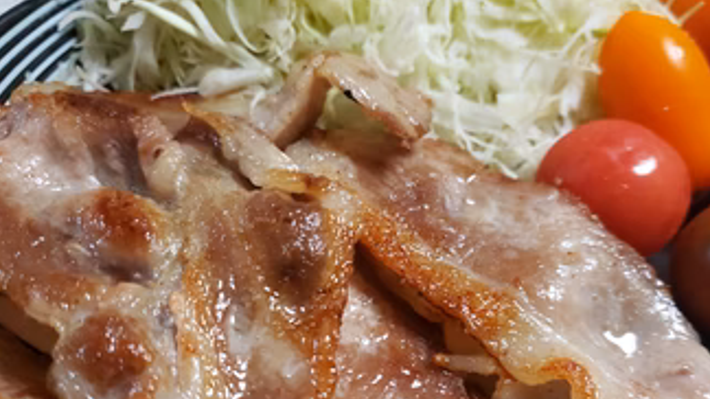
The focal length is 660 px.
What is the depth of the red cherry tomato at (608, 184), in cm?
14.0
